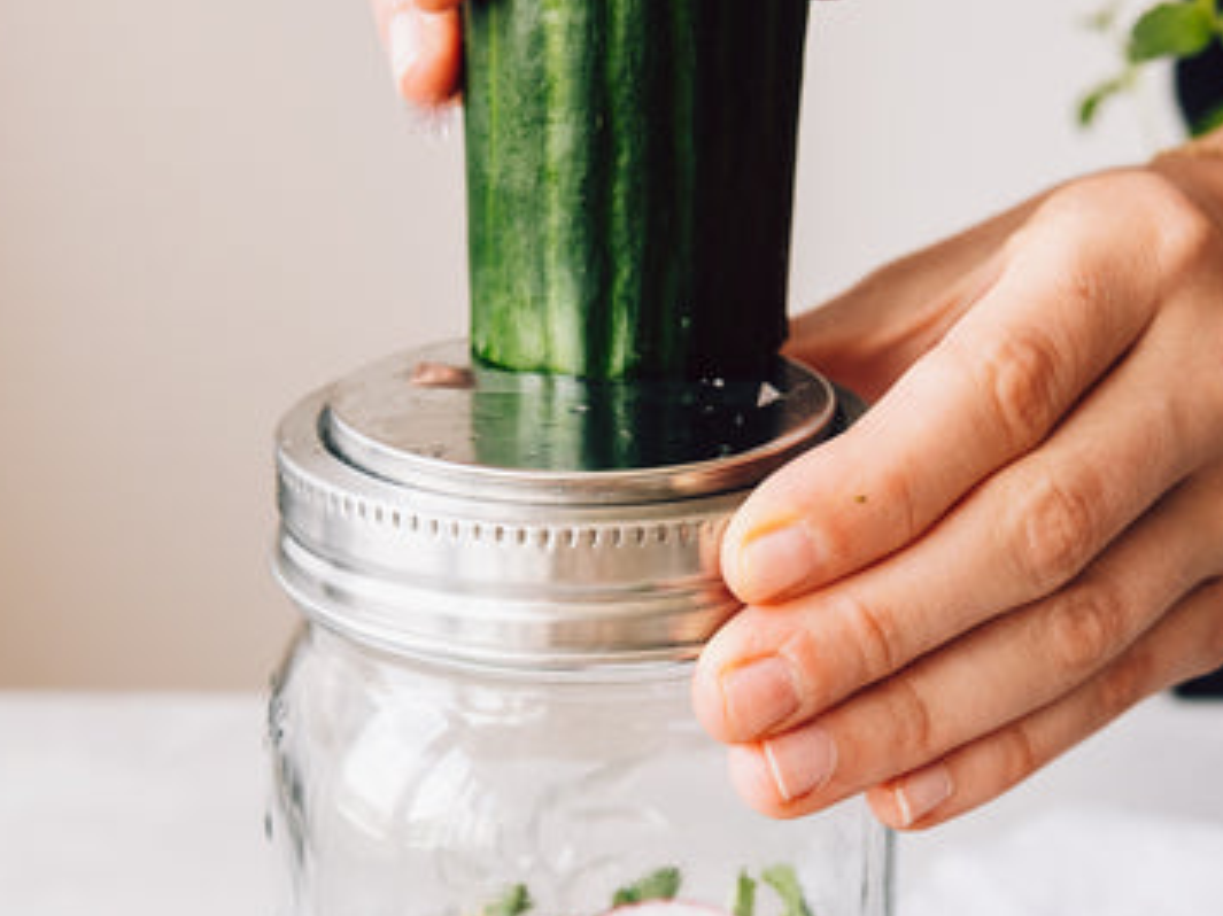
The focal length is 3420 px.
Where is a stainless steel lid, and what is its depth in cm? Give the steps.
Location: (525, 504)
Endpoints: (284, 525), (835, 421)
Size in pixels = sqrt((835 - 284)**2 + (525 - 421)**2) = 561 px
Actual size ~ 8.3 cm
Depth = focal length * actual size / size in pixels = 3420 * 8.3 / 561 = 50.6 cm
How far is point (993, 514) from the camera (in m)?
0.50
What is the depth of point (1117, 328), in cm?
51.7
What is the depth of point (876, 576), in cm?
50.0
